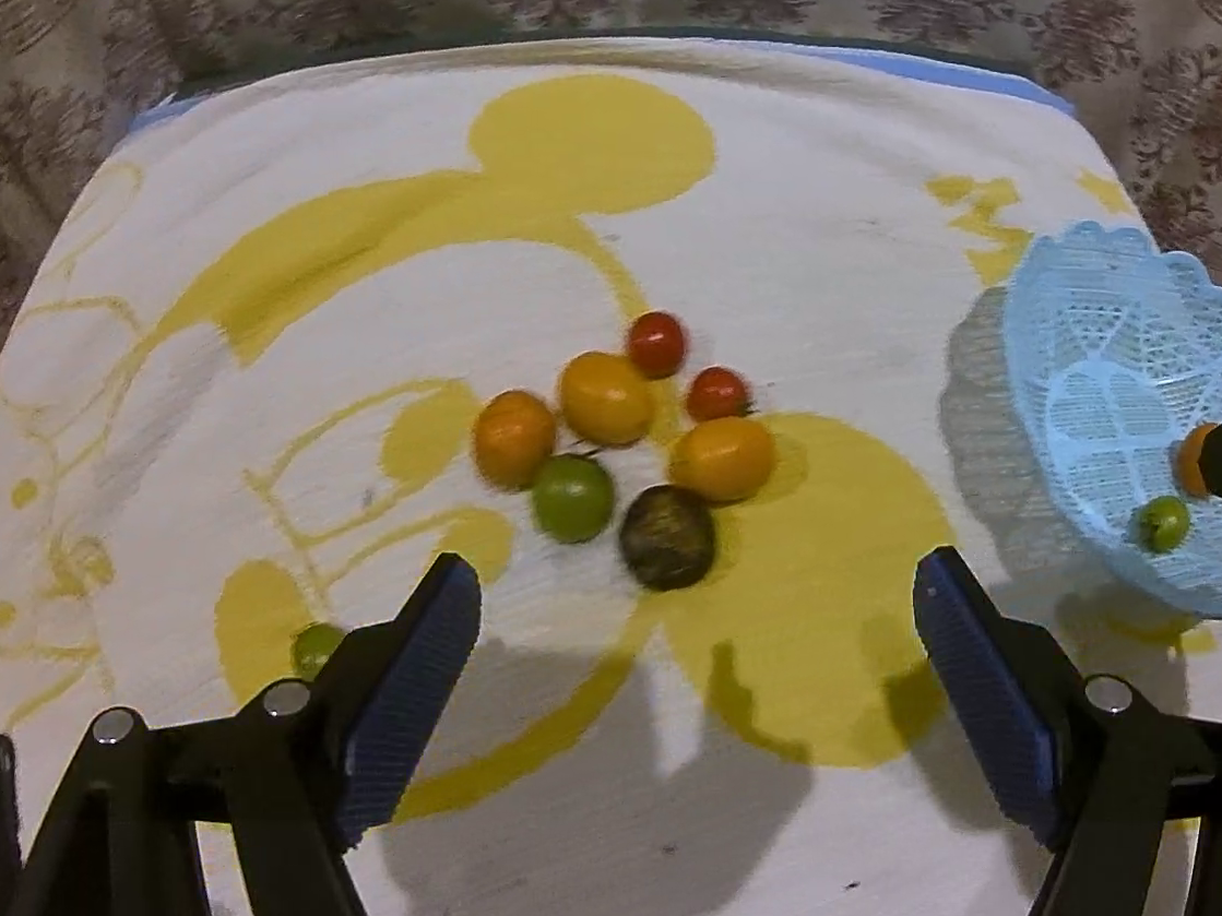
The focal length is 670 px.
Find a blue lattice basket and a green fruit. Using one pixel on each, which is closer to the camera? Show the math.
Blue lattice basket: pixel (1125, 346), depth ≈ 33.0 cm
Green fruit: pixel (572, 489), depth ≈ 25.3 cm
Comparison: 25.3 < 33.0
Closer: green fruit
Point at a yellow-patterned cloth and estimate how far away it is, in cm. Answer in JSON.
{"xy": [700, 830], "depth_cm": 21.2}
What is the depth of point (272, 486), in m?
0.261
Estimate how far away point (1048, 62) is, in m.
0.518
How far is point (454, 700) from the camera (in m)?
0.229
